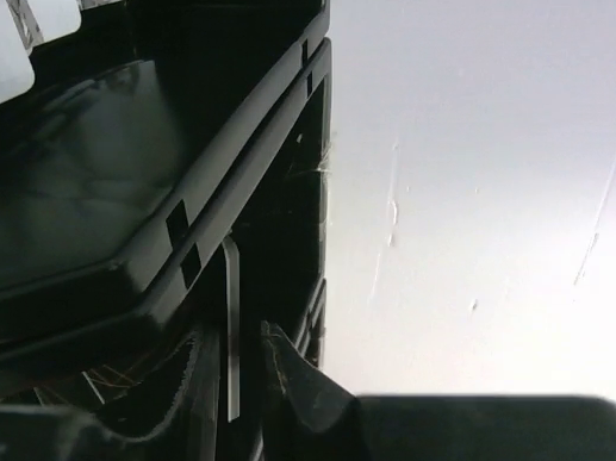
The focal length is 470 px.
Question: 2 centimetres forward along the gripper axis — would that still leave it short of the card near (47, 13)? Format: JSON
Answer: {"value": true}

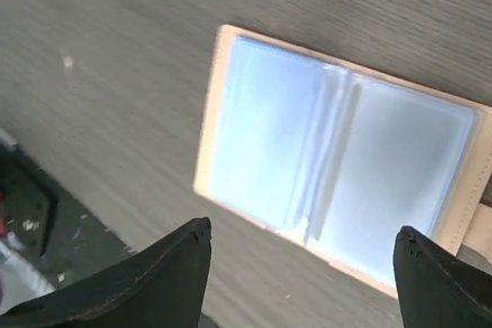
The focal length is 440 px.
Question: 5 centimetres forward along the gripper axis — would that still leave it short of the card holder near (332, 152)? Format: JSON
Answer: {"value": true}

